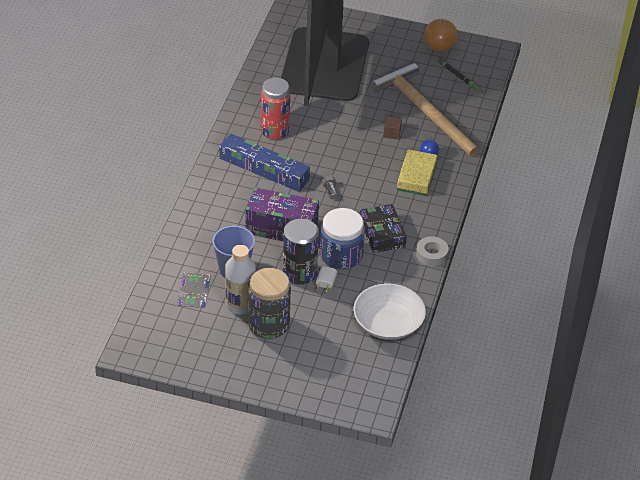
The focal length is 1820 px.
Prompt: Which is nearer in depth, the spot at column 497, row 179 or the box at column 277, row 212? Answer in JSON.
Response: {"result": "box at column 277, row 212"}

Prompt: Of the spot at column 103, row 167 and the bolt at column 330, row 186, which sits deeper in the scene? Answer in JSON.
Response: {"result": "spot at column 103, row 167"}

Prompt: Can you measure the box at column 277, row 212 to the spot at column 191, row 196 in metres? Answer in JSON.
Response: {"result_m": 0.22}

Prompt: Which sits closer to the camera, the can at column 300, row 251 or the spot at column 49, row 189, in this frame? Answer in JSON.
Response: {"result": "can at column 300, row 251"}

